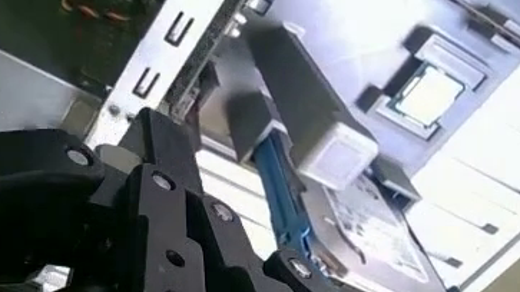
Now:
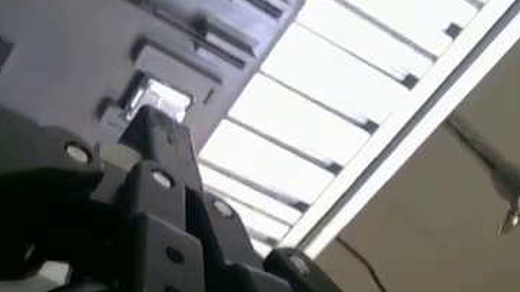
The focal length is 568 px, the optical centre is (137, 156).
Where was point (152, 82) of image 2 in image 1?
[429, 70]
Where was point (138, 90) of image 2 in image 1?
[412, 79]
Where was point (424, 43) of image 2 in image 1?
out of view
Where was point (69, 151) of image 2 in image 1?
on the gripper
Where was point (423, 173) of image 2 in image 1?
hidden
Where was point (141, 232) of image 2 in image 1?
on the gripper
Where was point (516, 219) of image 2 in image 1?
out of view
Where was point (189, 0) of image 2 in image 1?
out of view
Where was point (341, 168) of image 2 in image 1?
out of view
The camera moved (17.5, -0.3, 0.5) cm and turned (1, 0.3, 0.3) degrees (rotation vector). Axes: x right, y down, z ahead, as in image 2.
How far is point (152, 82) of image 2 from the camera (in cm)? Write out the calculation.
Same point in image 1: (429, 70)
Lens distortion: small
Corrected for the turn = (429, 70) rotated by (-1, -0.3, -0.3) degrees = (424, 79)
Parallax in x = 424 - 152 = 272 px
Pixels from centre = 424 - 137 = 287 px
Depth = (focal length * move right - pixels from centre * move ahead) / parallax = (568 * 17.5 - 287 * 0.5) / 272 = (9940 - 143.5) / 272 = 9796.5 / 272 = 36.0 cm
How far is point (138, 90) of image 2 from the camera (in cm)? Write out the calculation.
Same point in image 1: (412, 79)
Lens distortion: small
Corrected for the turn = (412, 79) rotated by (-1, -0.3, -0.3) degrees = (407, 88)
Parallax in x = 407 - 138 = 269 px
Pixels from centre = 407 - 137 = 270 px
Depth = (focal length * move right - pixels from centre * move ahead) / parallax = (568 * 17.5 - 270 * 0.5) / 269 = (9940 - 135) / 269 = 9805 / 269 = 36.4 cm
